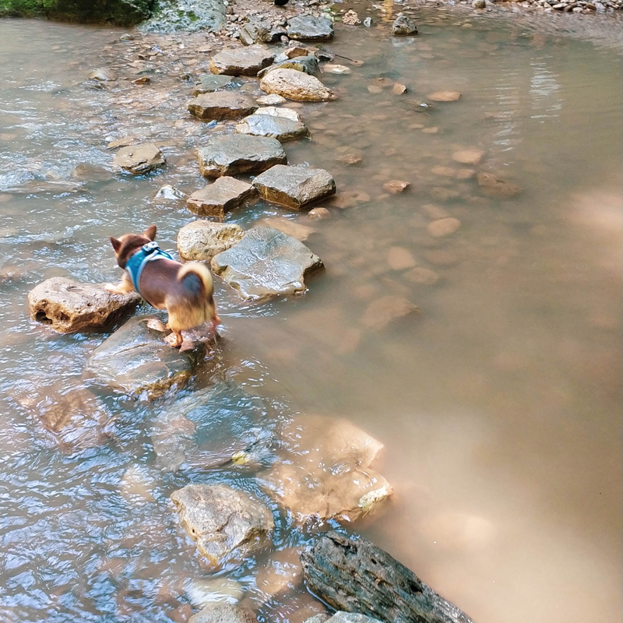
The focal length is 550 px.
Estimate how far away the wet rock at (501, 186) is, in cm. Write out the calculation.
Opposite edges: (476, 175), (520, 193)
Real span ~ 42.2 cm
Apparent span = sqrt((520 - 476)**2 + (193 - 175)**2) = 48 px
Depth = focal length * real span / apparent span = 550 * 42.2 / 48 = 483.5 cm
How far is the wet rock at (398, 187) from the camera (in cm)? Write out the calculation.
Opposite edges: (383, 185), (409, 187)
Real span ~ 23.2 cm
Apparent span = sqrt((409 - 383)**2 + (187 - 185)**2) = 26 px
Depth = focal length * real span / apparent span = 550 * 23.2 / 26 = 490.8 cm
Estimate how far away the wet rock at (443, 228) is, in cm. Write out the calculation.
Opposite edges: (428, 231), (460, 222)
Real span ~ 26.3 cm
Apparent span = sqrt((460 - 428)**2 + (231 - 222)**2) = 33 px
Depth = focal length * real span / apparent span = 550 * 26.3 / 33 = 438.3 cm
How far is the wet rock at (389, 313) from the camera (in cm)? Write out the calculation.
Opposite edges: (361, 325), (409, 300)
Real span ~ 35.0 cm
Apparent span = sqrt((409 - 361)**2 + (325 - 300)**2) = 54 px
Depth = focal length * real span / apparent span = 550 * 35.0 / 54 = 356.5 cm
